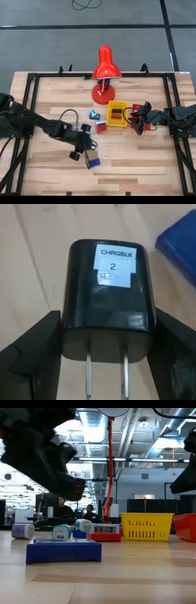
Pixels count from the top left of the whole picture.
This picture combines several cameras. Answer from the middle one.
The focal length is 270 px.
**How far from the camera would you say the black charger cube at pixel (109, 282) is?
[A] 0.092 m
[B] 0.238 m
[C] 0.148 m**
[A] 0.092 m

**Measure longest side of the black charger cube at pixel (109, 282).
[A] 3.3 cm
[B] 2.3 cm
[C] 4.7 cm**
[C] 4.7 cm

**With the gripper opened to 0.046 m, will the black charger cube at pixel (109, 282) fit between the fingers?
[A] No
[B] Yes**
[B] Yes

